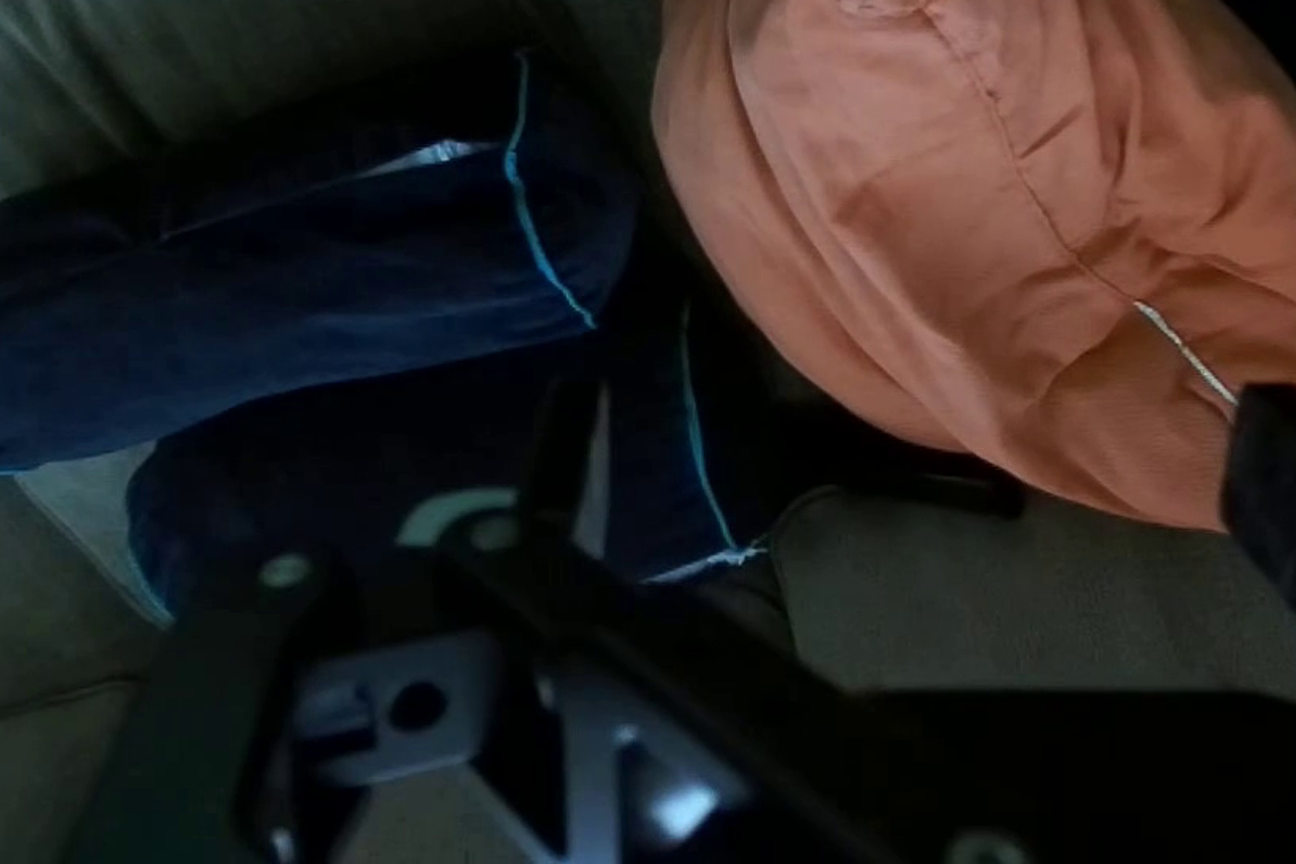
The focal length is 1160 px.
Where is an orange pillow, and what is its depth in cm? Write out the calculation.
Location: (1026, 217)
Edge pixels: (764, 330), (1260, 46)
Size in pixels = sqrt((1260 - 764)^2 + (330 - 46)^2) = 572 px
Physical size: about 24.9 cm
Distance from the camera = focal length * physical size / size in pixels = 1160 * 24.9 / 572 = 50.5 cm
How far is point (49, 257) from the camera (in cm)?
64.9
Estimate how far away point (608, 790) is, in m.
0.10
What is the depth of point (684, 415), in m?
0.64
